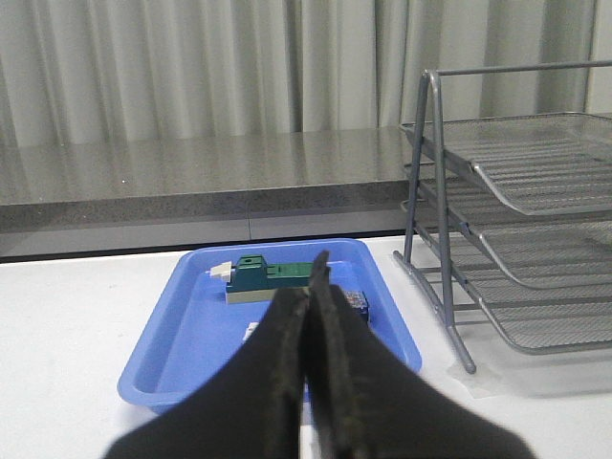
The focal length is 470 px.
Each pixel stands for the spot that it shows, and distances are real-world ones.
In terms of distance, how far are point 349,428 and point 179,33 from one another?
50.79 inches

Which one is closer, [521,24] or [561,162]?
[561,162]

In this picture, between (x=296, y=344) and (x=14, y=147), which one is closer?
(x=296, y=344)

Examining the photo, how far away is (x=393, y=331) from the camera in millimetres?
456

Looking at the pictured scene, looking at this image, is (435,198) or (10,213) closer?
(435,198)

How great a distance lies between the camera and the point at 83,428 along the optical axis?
396 millimetres

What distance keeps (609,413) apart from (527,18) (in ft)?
3.85

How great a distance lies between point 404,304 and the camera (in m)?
0.56

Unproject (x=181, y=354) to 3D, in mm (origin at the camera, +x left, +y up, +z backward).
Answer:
(129, -149, -482)

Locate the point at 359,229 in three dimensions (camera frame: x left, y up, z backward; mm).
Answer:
(-87, -34, -776)

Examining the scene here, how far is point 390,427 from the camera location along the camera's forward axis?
0.208 feet

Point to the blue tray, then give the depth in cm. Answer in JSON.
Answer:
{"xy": [163, 344], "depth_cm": 47.8}

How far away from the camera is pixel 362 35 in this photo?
1244 millimetres

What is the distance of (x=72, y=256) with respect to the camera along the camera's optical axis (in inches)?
29.82

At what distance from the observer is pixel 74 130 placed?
1.27 m

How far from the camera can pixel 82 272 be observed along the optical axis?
0.70 metres

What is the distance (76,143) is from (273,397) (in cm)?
137.5

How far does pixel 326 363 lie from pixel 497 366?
0.41 metres
